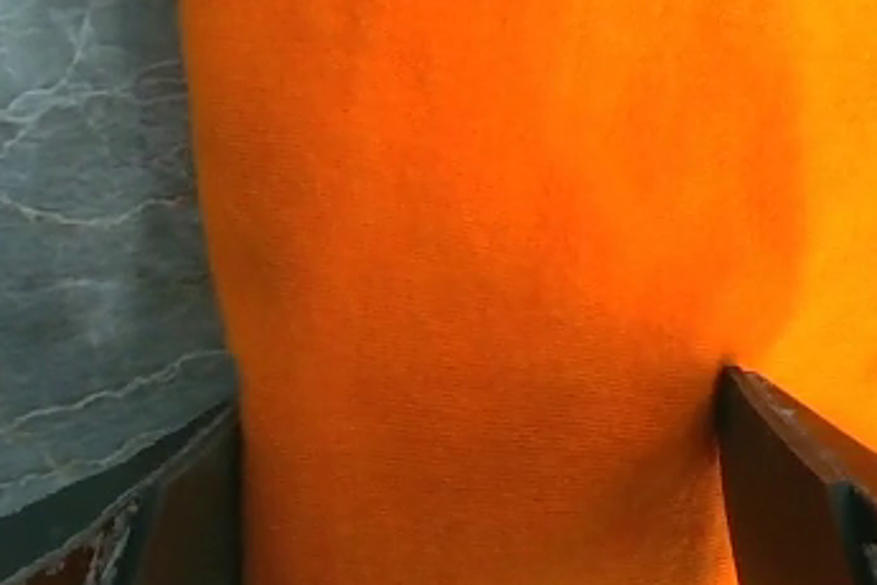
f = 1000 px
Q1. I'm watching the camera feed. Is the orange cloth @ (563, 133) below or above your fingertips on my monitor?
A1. above

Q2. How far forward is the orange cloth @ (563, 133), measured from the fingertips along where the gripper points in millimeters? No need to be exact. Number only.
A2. 20

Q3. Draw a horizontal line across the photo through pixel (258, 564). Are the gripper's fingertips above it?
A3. yes

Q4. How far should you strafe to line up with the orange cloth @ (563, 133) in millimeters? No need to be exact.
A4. right by 9

